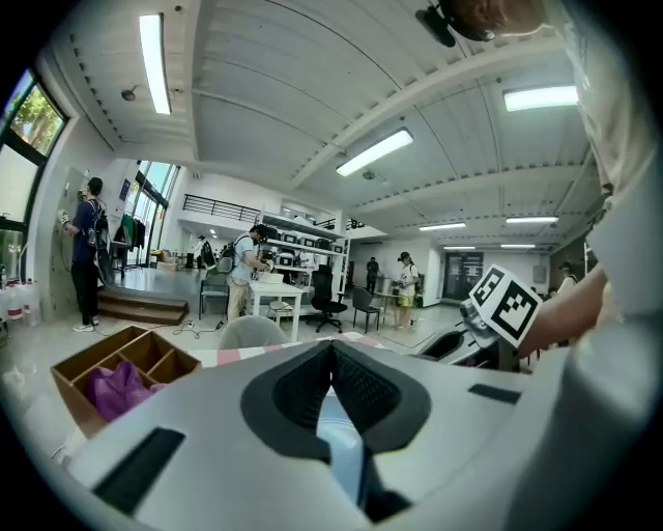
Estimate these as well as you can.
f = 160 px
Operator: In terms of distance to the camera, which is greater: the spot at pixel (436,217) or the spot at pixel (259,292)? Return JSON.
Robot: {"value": "spot at pixel (436,217)"}
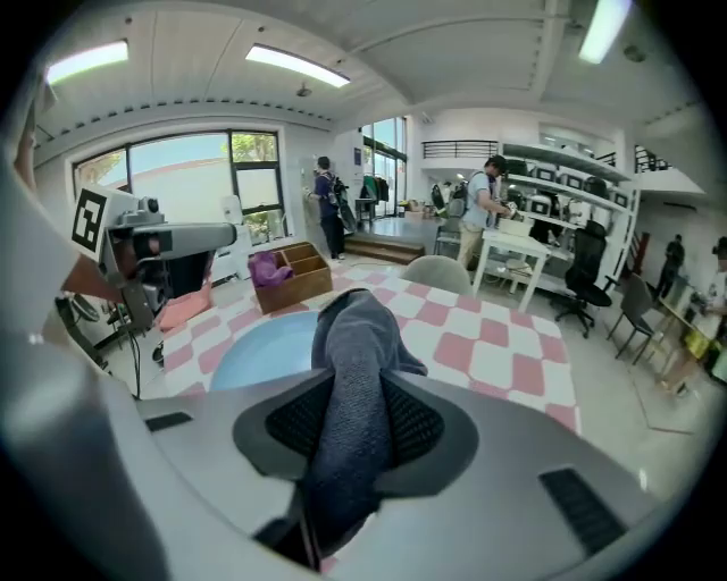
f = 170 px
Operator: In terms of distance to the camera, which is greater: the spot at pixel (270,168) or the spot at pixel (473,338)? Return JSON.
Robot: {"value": "spot at pixel (270,168)"}
